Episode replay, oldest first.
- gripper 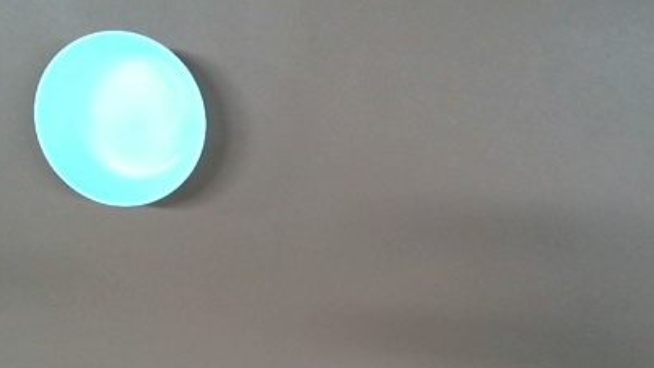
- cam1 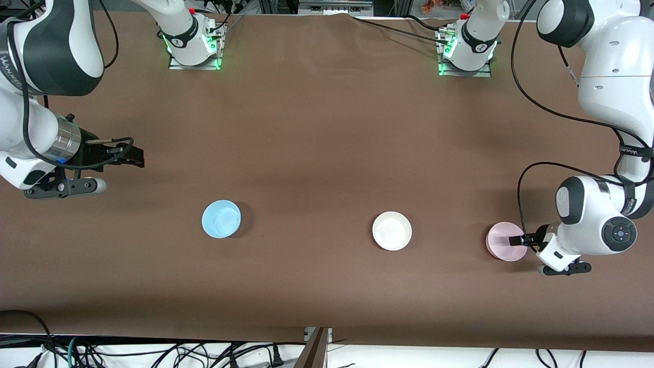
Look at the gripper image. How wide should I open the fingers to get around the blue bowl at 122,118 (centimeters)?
12.0 cm
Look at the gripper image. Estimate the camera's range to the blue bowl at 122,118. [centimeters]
47.0 cm
